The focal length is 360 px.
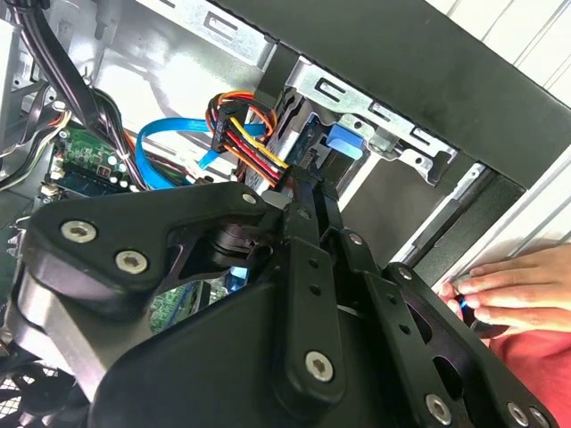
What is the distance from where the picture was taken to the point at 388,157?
6.59 inches

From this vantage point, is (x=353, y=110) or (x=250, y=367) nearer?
(x=250, y=367)

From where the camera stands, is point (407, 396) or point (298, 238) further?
point (298, 238)

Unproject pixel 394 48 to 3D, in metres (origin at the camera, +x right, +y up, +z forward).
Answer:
(0.041, 0.060, 0.129)

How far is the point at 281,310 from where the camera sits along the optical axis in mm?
76

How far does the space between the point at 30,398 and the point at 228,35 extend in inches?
14.83

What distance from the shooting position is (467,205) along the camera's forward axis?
0.548 feet

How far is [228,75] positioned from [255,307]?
259 millimetres

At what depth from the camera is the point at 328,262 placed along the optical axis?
9.5 cm

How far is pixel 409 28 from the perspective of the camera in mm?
125

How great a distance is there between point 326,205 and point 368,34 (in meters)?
0.064

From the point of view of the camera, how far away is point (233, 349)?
0.219ft

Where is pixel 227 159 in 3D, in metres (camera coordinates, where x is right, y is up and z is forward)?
(-0.053, 0.050, 0.332)

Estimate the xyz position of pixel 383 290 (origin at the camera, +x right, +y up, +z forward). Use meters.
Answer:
(0.027, -0.021, 0.094)

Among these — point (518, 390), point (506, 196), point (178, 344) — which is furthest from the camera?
point (506, 196)

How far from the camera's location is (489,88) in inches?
5.42

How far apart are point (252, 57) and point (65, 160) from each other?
25.2 centimetres

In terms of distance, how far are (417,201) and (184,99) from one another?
21.2 cm

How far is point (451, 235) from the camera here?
17.3cm

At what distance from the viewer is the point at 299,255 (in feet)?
0.299

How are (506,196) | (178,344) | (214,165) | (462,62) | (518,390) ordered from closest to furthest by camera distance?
(178,344), (518,390), (462,62), (506,196), (214,165)

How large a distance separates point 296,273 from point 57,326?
1.98 inches

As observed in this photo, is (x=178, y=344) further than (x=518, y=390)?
No
